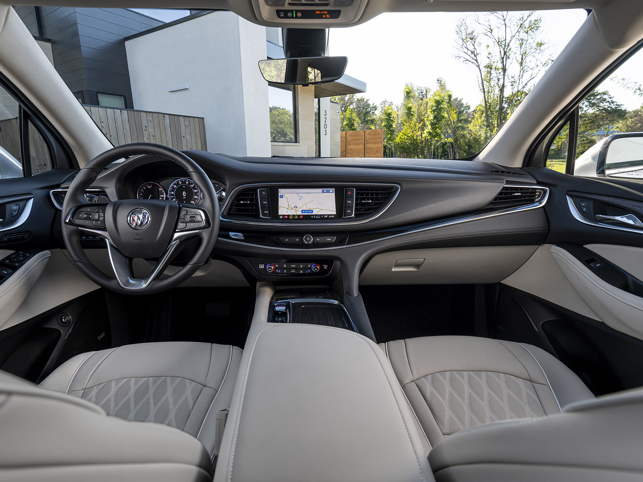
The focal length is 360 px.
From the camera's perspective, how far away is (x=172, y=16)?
6144 mm

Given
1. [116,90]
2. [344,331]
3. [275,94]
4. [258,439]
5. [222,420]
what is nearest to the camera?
[258,439]

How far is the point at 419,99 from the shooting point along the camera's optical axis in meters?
2.67

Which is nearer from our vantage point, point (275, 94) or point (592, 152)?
point (592, 152)

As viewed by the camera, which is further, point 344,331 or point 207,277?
point 207,277

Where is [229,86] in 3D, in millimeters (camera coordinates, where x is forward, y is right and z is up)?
(7002, -1840, 3073)

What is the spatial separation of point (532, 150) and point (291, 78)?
142 centimetres

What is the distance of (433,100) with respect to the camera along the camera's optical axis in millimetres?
2609

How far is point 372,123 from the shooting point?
3.39 m

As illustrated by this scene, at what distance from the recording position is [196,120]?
7.11 metres

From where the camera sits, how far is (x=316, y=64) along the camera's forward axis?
1.69 m

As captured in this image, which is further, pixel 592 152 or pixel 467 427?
pixel 592 152

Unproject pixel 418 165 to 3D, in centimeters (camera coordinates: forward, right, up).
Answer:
(209, 56, 44)

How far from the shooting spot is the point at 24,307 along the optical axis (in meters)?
1.58

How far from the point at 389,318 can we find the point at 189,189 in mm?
1547

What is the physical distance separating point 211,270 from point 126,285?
62 centimetres

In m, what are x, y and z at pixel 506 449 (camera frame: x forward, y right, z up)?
(0.42, 0.21, -0.24)

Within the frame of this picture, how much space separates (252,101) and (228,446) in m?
7.40

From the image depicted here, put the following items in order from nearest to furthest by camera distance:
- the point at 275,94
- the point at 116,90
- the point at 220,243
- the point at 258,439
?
the point at 258,439 → the point at 220,243 → the point at 275,94 → the point at 116,90

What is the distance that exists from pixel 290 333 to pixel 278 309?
603mm

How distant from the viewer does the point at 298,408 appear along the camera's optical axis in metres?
0.67

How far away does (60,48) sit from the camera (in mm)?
6242

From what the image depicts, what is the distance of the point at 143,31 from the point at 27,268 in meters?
7.61
